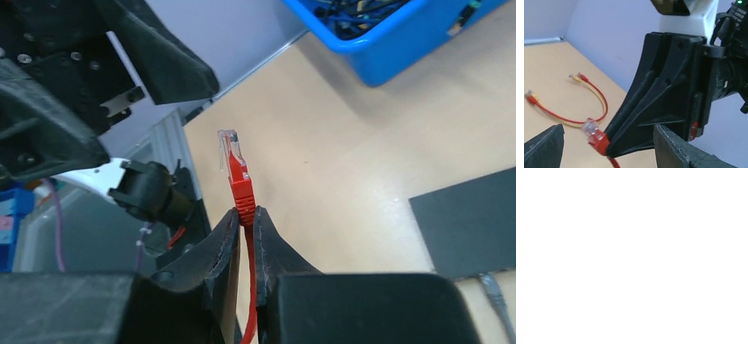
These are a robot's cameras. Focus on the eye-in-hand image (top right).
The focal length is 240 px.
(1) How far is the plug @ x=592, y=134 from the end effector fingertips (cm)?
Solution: 4.3 centimeters
